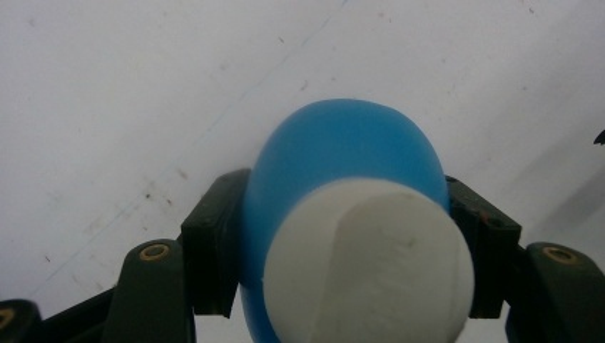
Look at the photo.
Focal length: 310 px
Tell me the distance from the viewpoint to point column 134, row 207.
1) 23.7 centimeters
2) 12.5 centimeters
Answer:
1
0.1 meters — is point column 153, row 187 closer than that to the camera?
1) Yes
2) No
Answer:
2
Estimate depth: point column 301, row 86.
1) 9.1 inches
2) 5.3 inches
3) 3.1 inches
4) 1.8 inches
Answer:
1
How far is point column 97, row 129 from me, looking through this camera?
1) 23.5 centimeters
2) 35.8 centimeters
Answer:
1
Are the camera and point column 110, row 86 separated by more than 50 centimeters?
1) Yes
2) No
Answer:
2
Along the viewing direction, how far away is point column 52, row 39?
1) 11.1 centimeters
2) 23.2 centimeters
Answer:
2
